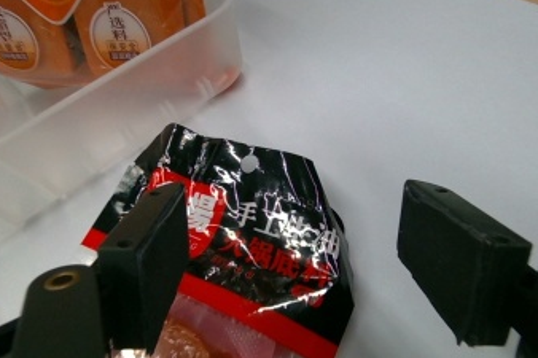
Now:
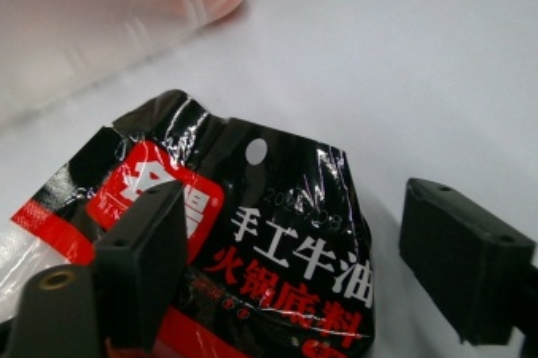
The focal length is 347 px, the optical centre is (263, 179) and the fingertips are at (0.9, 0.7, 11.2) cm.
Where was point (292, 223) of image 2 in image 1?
[280, 208]
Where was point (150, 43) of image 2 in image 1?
[176, 115]
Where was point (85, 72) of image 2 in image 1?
[133, 141]
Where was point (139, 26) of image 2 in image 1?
[168, 105]
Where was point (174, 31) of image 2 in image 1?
[192, 104]
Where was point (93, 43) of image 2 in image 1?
[137, 121]
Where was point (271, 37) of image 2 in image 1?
[263, 96]
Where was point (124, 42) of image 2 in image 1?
[159, 117]
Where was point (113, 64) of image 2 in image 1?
[151, 133]
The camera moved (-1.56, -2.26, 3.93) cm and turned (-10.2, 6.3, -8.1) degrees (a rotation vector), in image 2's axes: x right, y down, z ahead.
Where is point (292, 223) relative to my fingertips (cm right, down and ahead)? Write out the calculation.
Same point in image 1: (280, 208)
Lens distortion: small
With the camera's turn undone = (280, 208) rotated by (10.2, -6.3, 8.1) degrees = (242, 146)
Disparity in y = 146 - 223 = -77 px
Pixels from centre = 146 - 179 = -33 px
Depth = (focal length · move down - pixels from centre · move ahead) / disparity = (347 · (-2.26) - (-33) · 3.93) / (-77) = (-784.22 - (-129.69)) / (-77) = -654.53 / (-77) = 8.5 cm
Right of the camera = (x - centre x) · depth / focal length = (292 - 263) · 8.5 / 347 = 0.7 cm
Down from the camera = (y - centre y) · depth / focal length = (223 - 179) · 8.5 / 347 = 1.1 cm
Offset = (right, down, depth) - fingertips = (0.7, 1.1, 8.5) - (0.9, 0.7, 11.2) = (-0.2, 0.4, -2.7) cm
Would the fingertips close on that exact spot? maybe
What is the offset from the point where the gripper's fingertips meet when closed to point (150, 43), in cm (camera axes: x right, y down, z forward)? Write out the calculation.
Same point in image 1: (176, 115)
Lens distortion: small
With the camera's turn undone = (176, 115) rotated by (10.2, -6.3, 8.1) degrees = (144, 29)
Disparity in y = 29 - 43 = -14 px
Pixels from centre = 29 - 179 = -150 px
Depth = (focal length · move down - pixels from centre · move ahead) / disparity = (347 · (-2.26) - (-150) · 3.93) / (-14) = (-784.22 - (-589.5)) / (-14) = -194.72 / (-14) = 13.9 cm
Right of the camera = (x - centre x) · depth / focal length = (150 - 263) · 13.9 / 347 = -4.5 cm
Down from the camera = (y - centre y) · depth / focal length = (43 - 179) · 13.9 / 347 = -5.4 cm
Offset = (right, down, depth) - fingertips = (-4.5, -5.4, 13.9) - (0.9, 0.7, 11.2) = (-5.4, -6.1, 2.7) cm
Would the fingertips close on that exact spot? no
